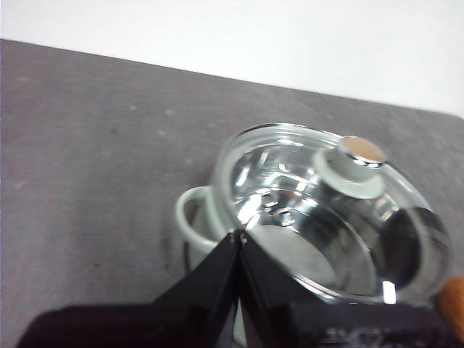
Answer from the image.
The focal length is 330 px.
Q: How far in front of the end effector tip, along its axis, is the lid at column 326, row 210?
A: Close to 0.273 m.
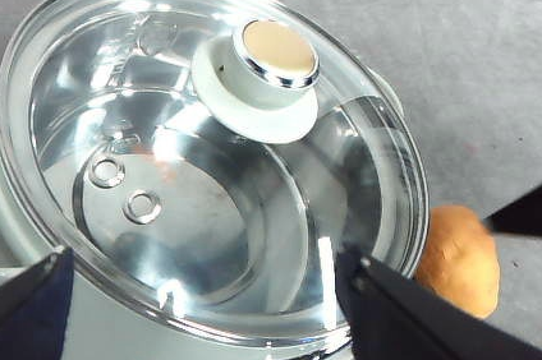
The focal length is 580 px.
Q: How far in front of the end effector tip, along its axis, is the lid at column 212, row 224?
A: Close to 0.259 m.
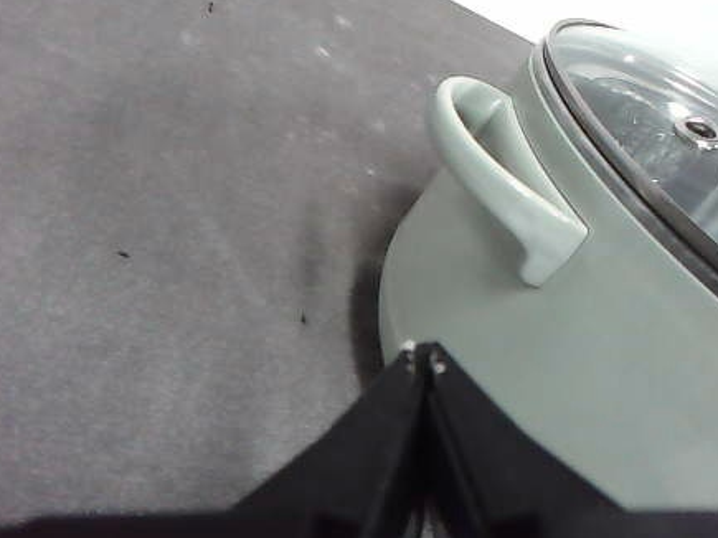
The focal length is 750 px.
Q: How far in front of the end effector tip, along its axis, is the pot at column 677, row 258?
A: Close to 0.061 m.
